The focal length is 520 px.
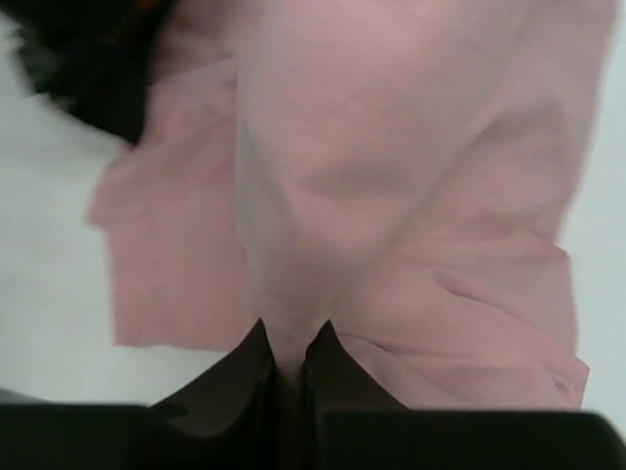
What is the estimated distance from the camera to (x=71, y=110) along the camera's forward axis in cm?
31.9

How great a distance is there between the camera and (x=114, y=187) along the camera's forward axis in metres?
0.385

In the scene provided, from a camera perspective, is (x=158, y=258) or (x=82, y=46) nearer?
(x=82, y=46)

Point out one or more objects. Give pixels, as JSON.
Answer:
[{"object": "trousers", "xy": [333, 195]}]

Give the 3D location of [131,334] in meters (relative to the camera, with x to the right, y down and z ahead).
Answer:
(-0.139, 0.076, 0.397)

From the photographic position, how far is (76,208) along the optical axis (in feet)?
1.282

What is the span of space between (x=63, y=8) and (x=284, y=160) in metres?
0.227

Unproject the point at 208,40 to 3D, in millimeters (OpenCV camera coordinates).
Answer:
(-74, -138, 377)

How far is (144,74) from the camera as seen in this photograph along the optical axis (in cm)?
34.1

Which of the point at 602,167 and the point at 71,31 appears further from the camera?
the point at 602,167

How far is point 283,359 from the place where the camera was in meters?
0.111

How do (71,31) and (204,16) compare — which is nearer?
(71,31)

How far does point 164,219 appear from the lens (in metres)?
0.383

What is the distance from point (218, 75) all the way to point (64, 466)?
14.53 inches

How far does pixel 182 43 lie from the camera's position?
14.81 inches

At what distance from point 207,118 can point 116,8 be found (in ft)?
0.332

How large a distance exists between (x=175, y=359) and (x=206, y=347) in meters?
0.028

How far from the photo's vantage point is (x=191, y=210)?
0.378 m
